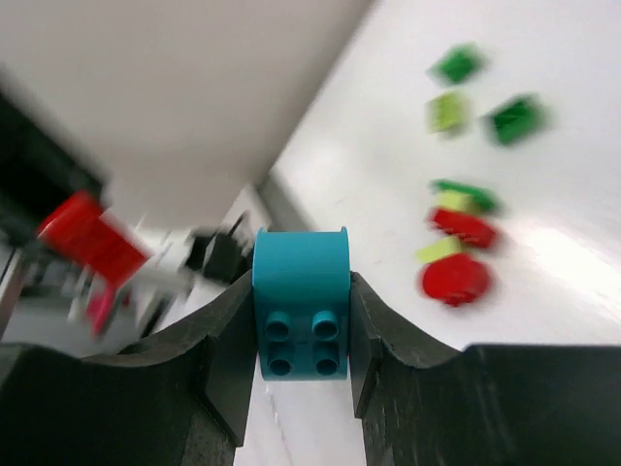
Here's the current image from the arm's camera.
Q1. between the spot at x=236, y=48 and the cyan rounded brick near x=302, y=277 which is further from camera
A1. the spot at x=236, y=48

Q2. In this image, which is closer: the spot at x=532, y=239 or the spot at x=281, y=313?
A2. the spot at x=281, y=313

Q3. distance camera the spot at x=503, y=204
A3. 38 cm

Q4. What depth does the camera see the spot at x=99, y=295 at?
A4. 142 cm

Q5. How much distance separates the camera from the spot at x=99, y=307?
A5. 141 cm

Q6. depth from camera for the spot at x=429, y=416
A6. 5 cm

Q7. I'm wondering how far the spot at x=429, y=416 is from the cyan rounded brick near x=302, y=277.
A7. 8 cm

